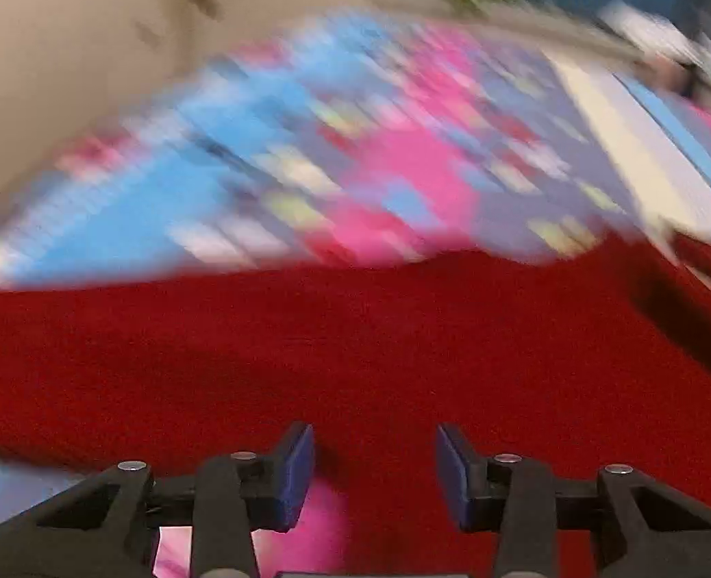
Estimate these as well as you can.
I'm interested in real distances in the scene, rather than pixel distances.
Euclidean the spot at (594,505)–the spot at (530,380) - 0.166 meters.
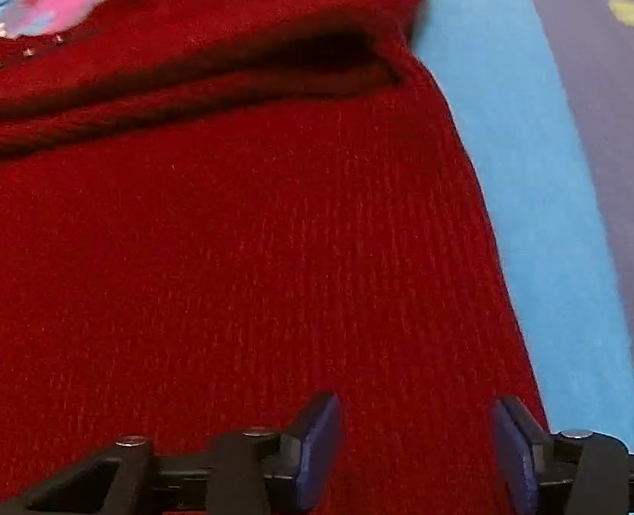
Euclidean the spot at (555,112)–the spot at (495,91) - 0.042 meters.
